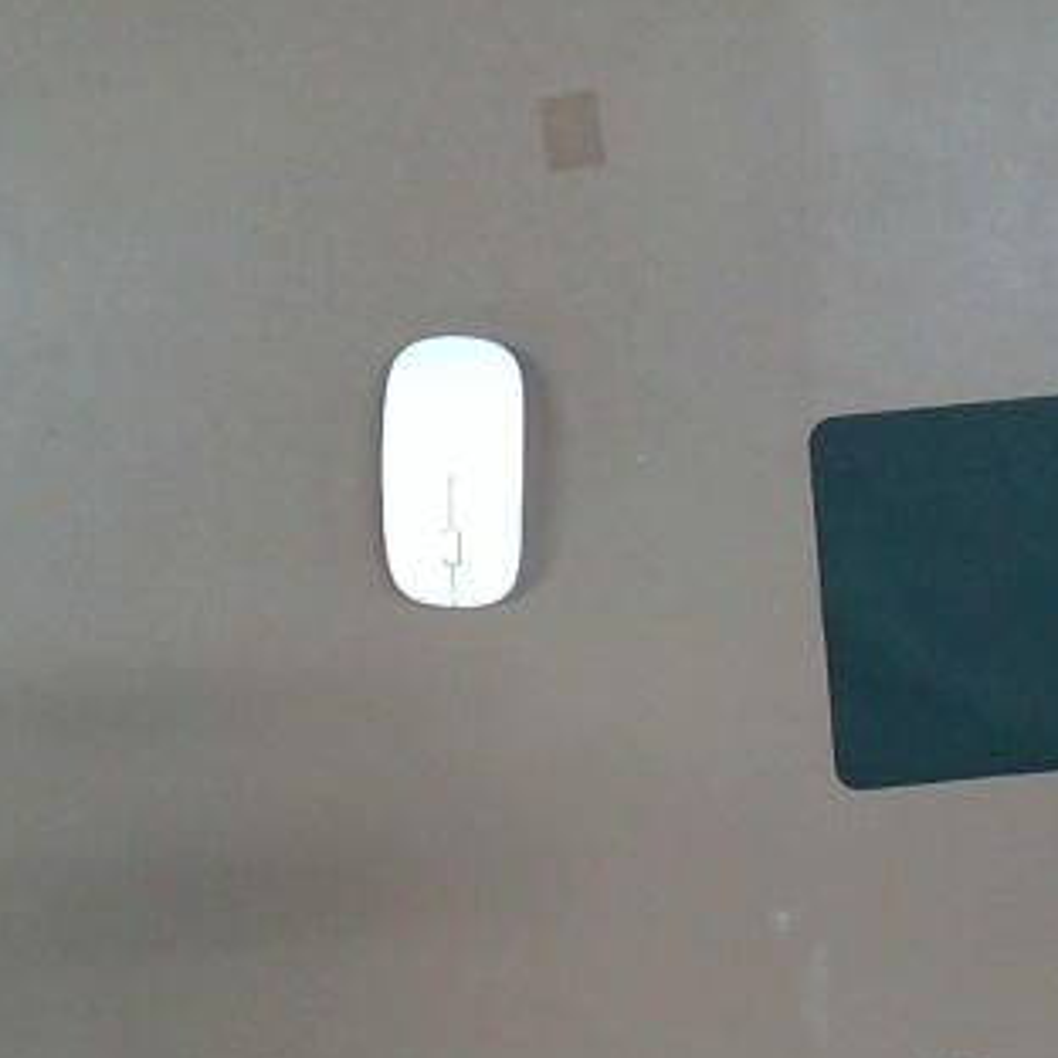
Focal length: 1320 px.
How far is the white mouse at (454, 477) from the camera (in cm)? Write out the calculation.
Physical span ≈ 11.2 cm
Edge pixels: (454, 337), (454, 605)
Span in the image = 605 - 337 = 268 px
Depth = focal length · physical span / span in the image = 1320 · 11.2 / 268 = 55.2 cm
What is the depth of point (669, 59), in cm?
53.3
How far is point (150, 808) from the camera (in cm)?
58.4
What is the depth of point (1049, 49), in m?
0.530
